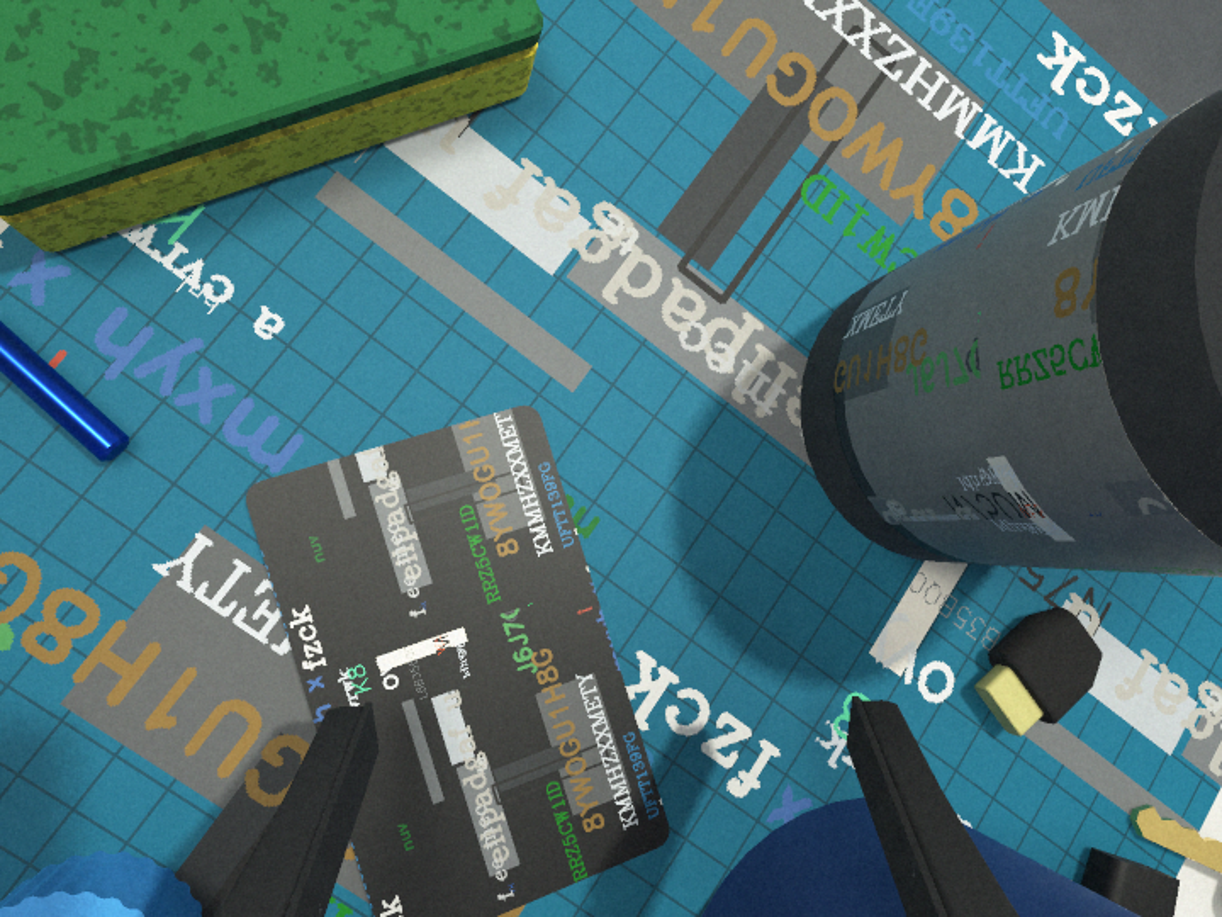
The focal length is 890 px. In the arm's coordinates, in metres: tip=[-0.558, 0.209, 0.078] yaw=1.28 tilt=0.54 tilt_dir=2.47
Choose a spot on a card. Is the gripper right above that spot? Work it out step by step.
Card: at (462, 666)
Spot straight below the gripper: (572, 685)
Gap right in the image ≈ -0.020 m
Gap up in the image ≈ 0.004 m
Image right, in the arm's axes = (cos(yaw), sin(yaw)) = (cos(1.28), sin(1.28)) = (0.287, 0.958)
Image up, in the arm's axes = (-sin(yaw), cos(yaw)) = (-0.958, 0.287)
Move = gap right · image right + gap up · image up = -0.020 · (0.287, 0.958) + 0.004 · (-0.958, 0.287) = (-0.010, -0.018) m
Goal = tip + move = (-0.558, 0.209) + (-0.010, -0.018) = (-0.568, 0.191) m
Distance to move = √((-0.010)² + (-0.018)²) = 0.021 m
Lined up (within 0.02 m)? 0.021 ≥ 0.02, so no
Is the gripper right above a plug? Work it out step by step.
Plug: at (1039, 669)
Spot straight below the gripper: (572, 685)
Gap right in the image ≈ 0.092 m
Gap up in the image ≈ -0.001 m
Image right, in the arm's axes = (cos(yaw), sin(yaw)) = (cos(1.28), sin(1.28)) = (0.287, 0.958)
Image up, in the arm's axes = (-sin(yaw), cos(yaw)) = (-0.958, 0.287)
Move = gap right · image right + gap up · image up = 0.092 · (0.287, 0.958) + (-0.001) · (-0.958, 0.287) = (0.027, 0.088) m
Goal = tip + move = (-0.558, 0.209) + (0.027, 0.088) = (-0.531, 0.297) m
Distance to move = √(0.027² + 0.088²) = 0.092 m
Lined up (within 0.02 m)? 0.092 ≥ 0.02, so no
